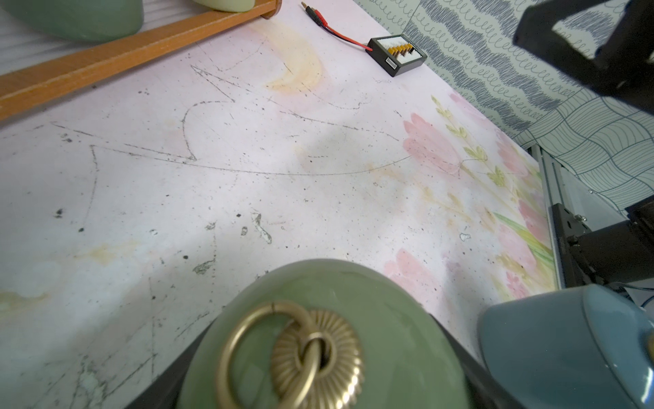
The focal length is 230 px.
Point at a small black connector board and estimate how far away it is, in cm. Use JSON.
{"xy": [396, 54], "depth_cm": 39.4}
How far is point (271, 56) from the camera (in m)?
0.27
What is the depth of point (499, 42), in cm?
46.9
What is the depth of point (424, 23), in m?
0.52
